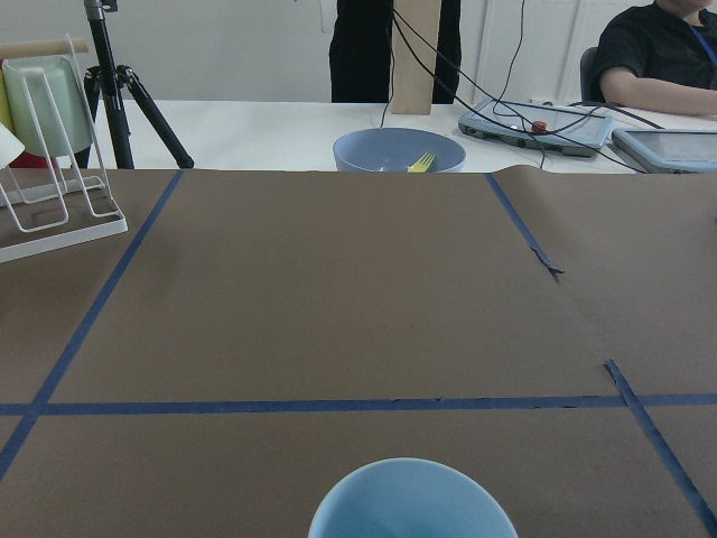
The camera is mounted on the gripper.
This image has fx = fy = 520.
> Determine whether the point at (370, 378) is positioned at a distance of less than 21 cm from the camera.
no
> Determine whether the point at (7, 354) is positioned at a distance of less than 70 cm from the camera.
yes
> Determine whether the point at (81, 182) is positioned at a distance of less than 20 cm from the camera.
no
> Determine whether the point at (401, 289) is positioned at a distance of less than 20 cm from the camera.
no
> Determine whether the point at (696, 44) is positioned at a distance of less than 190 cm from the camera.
yes
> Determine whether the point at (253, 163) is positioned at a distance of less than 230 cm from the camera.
yes
